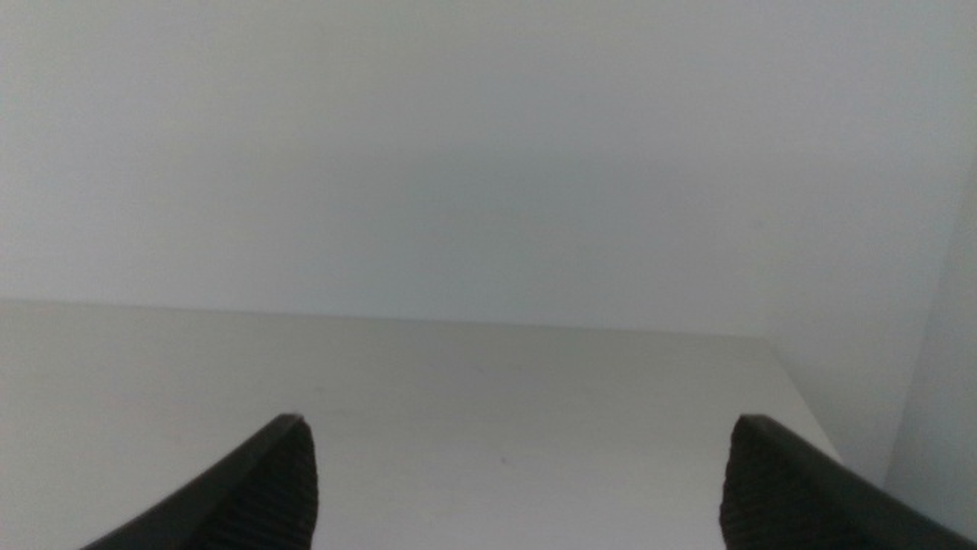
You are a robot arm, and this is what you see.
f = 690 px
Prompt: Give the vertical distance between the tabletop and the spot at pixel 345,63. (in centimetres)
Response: 23.2

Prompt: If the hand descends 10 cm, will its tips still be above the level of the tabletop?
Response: Yes

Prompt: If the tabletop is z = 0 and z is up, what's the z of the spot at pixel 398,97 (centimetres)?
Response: 20.5

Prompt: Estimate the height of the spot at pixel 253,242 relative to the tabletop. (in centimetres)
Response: 6.4

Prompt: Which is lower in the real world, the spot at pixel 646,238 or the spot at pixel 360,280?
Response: spot at pixel 360,280

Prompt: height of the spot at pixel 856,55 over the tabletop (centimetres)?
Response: 25.2

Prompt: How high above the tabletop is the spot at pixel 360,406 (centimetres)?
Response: 0.0

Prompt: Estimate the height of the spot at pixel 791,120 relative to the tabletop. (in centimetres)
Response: 19.8

